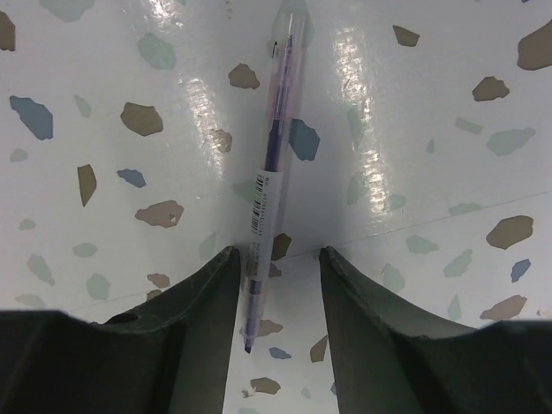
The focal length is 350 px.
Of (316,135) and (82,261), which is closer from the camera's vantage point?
(316,135)

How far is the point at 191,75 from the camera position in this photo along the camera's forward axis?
126 mm

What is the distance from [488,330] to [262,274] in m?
0.124

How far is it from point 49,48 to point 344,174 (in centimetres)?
11.8

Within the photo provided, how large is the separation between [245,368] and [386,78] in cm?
15.2

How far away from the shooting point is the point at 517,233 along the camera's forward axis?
14.3cm

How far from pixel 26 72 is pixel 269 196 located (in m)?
0.100

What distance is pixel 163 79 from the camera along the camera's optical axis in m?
0.127

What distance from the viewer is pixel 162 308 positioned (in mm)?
83

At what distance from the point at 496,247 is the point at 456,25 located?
3.59 inches

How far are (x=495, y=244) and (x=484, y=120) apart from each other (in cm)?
5.4

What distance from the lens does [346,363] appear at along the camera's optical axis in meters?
0.091

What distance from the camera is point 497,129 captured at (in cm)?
12.8

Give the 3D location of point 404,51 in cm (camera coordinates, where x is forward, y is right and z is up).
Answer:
(12.0, 4.5, 5.4)

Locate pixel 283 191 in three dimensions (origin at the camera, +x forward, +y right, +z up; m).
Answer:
(0.141, 0.003, 0.006)

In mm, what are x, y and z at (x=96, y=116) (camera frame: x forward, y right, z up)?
(134, -69, 34)

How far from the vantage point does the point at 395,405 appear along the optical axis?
61 millimetres

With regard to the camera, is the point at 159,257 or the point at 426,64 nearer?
the point at 426,64

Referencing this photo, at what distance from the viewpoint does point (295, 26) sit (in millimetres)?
119

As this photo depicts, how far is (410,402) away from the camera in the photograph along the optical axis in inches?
2.16
